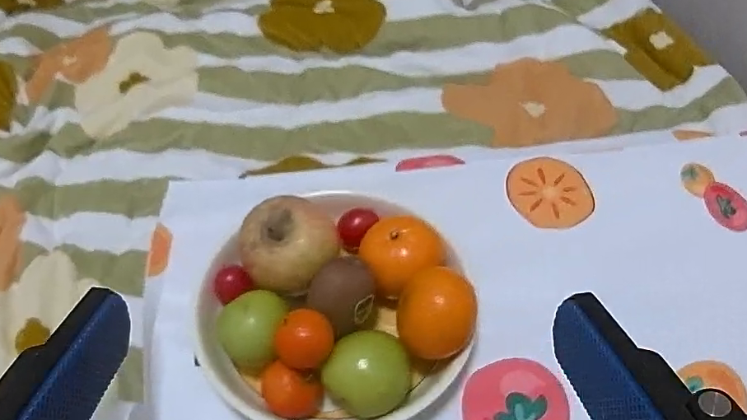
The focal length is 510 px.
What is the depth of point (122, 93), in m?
0.87
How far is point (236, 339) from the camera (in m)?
0.30
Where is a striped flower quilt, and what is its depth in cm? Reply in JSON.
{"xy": [265, 74], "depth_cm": 88.2}
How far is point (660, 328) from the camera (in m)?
0.32
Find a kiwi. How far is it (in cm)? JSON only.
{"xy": [343, 296], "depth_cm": 30.5}
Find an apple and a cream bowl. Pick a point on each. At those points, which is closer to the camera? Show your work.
Apple: pixel (286, 251), depth ~ 32.8 cm
Cream bowl: pixel (415, 403), depth ~ 27.2 cm
Depths: 27.2 < 32.8
Closer: cream bowl
